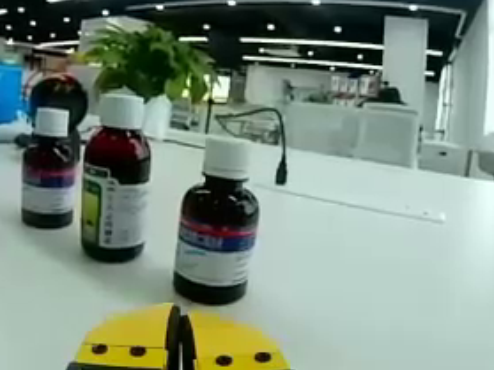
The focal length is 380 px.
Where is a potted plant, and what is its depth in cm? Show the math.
Location: (151, 64)
Opposite edges: (107, 30), (180, 98)
Apparent size = sqrt((180 - 107)^2 + (98 - 30)^2) = 100 px
Real size: about 27.6 cm
Distance from the camera = focal length * real size / apparent size = 380 * 27.6 / 100 = 104.9 cm
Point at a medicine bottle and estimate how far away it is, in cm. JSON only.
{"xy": [48, 154], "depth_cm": 29.3}
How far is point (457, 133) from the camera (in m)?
4.341
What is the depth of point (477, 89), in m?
3.608
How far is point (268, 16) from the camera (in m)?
5.178
